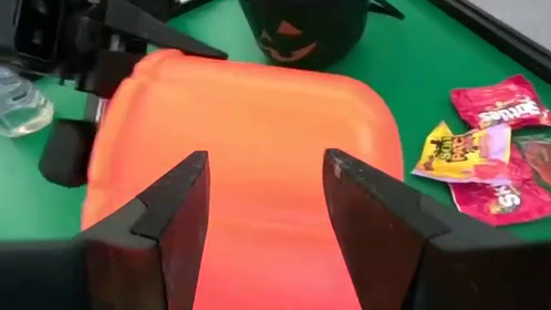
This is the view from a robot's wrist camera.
Would the horizontal pixel coordinate of the centre be larger than that of the candy packet at <465, 158>?
No
Which half of the photo, right or left, would you crop off to keep the red packet at <516, 203>?
Left
Suppose a toy car drives from the red packet at <516, 203> straight to the photo's right side. Does it have to cross the middle of the photo?
No
